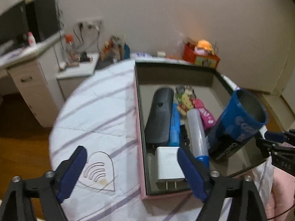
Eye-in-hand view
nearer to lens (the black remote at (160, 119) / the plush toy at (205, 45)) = the black remote
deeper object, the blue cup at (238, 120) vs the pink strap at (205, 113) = the pink strap
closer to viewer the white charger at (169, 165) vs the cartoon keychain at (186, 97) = the white charger
